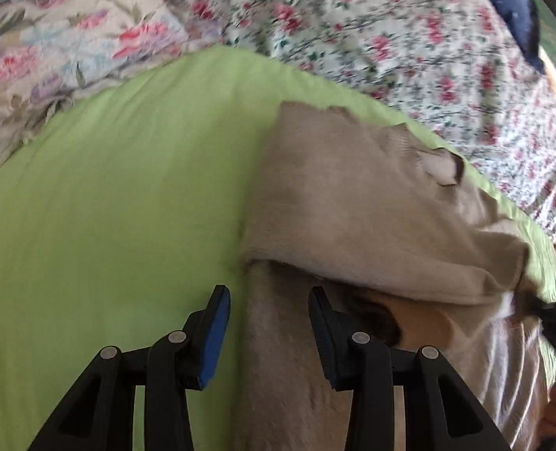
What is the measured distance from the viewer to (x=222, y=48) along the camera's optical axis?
0.272 metres

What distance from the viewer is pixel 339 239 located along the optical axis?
4.97 inches

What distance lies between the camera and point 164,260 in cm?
12.4

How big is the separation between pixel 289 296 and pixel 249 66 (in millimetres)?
285

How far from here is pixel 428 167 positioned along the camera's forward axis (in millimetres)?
260

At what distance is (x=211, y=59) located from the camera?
24.7 centimetres

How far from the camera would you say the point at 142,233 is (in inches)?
5.02

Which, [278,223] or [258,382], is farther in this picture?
[278,223]

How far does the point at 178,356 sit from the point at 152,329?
0.048 metres

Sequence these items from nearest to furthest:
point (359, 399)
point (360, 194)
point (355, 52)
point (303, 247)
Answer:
point (359, 399) → point (303, 247) → point (360, 194) → point (355, 52)

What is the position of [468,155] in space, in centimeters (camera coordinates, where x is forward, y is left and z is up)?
(37.3, -40.4, 14.9)

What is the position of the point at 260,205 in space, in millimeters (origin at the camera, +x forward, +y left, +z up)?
(141, 10, 12)

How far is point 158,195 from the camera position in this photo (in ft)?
0.476

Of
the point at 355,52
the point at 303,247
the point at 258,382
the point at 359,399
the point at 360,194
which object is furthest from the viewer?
the point at 355,52

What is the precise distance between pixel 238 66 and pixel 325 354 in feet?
1.026

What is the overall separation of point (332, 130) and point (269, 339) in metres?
0.162

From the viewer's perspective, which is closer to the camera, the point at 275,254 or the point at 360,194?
the point at 275,254

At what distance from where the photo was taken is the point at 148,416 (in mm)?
39

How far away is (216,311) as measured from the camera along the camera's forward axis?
9.1 cm

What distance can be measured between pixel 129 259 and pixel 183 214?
45 millimetres

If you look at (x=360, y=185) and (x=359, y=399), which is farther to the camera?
(x=360, y=185)

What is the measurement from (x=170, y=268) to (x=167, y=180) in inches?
2.60

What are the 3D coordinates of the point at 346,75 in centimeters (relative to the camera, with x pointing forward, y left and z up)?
(32.2, -11.2, 24.2)
